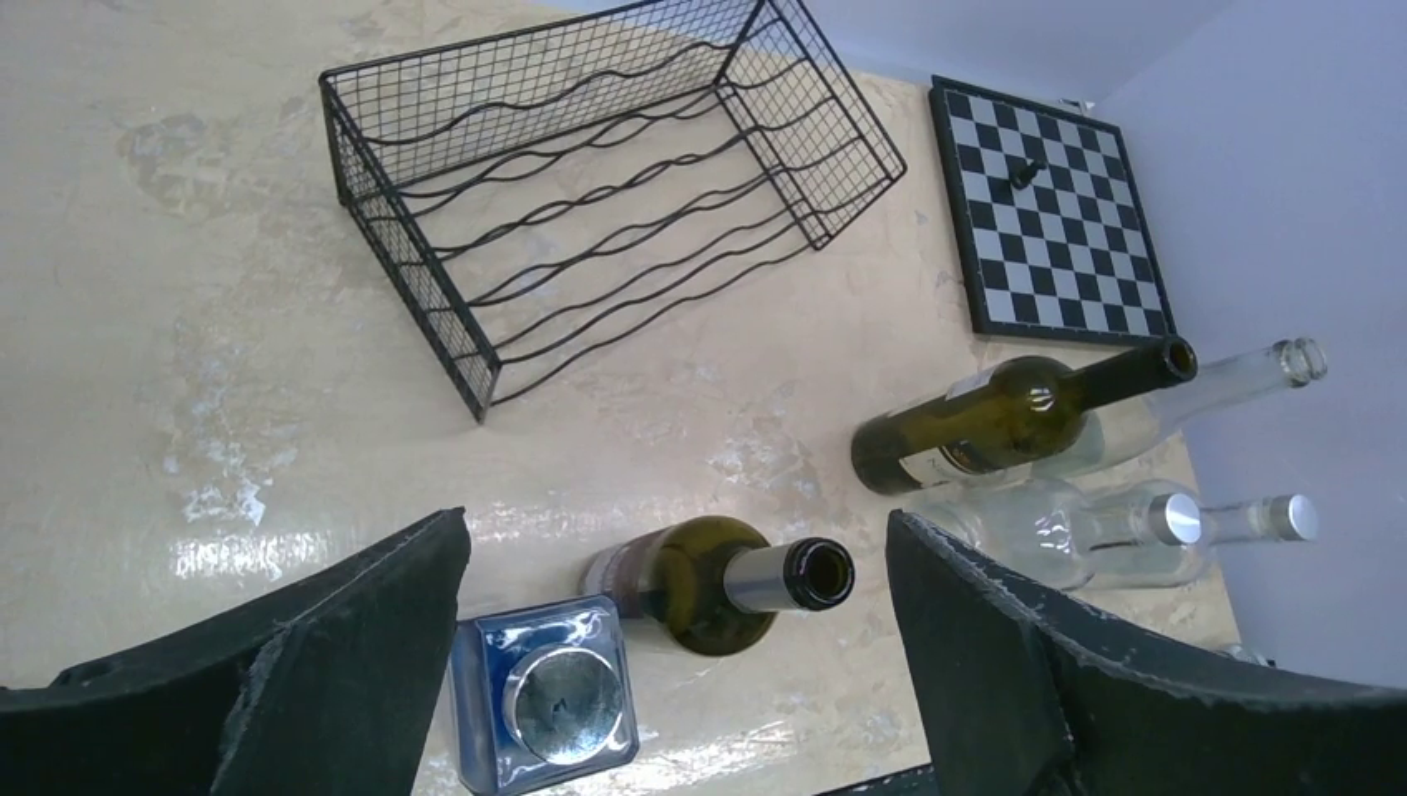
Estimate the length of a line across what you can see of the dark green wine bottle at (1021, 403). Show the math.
Real span ~ 7.1 cm
Opposite edges: (1008, 362), (1040, 458)
Span in the image = sqrt((1040 - 1008)**2 + (458 - 362)**2) = 101 px
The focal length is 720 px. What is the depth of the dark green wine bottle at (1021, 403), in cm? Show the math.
Distance from the camera = focal length * real span / span in the image = 720 * 7.1 / 101 = 50.6 cm
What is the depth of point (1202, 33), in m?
0.854
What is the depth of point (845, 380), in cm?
67.2
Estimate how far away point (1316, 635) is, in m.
0.745
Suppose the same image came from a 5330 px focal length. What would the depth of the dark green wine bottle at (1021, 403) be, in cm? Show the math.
Distance from the camera = focal length * real span / span in the image = 5330 * 7.1 / 101 = 374.7 cm
